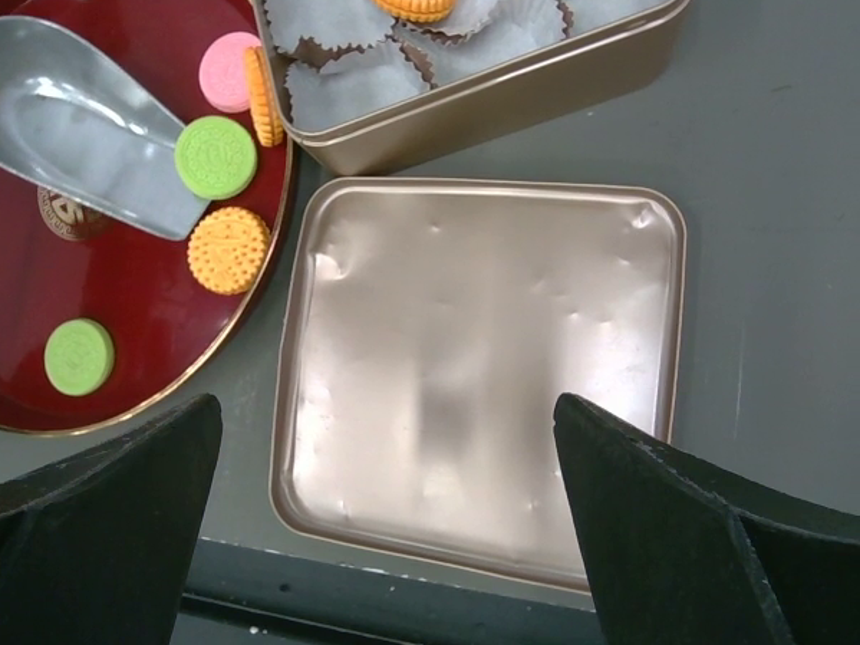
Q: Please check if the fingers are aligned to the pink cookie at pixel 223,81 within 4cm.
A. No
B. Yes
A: A. No
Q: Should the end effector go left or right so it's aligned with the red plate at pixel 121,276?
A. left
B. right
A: A. left
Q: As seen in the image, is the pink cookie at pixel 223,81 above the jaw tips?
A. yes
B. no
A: A. yes
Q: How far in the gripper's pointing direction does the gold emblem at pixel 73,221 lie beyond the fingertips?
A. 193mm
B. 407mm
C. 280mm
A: A. 193mm
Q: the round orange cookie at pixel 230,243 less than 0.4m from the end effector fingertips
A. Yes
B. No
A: A. Yes
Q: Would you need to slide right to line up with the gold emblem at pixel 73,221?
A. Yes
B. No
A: B. No
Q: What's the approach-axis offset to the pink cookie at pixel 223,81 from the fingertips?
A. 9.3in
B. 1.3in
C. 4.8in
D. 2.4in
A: A. 9.3in
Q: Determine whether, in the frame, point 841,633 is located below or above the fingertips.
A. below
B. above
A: A. below
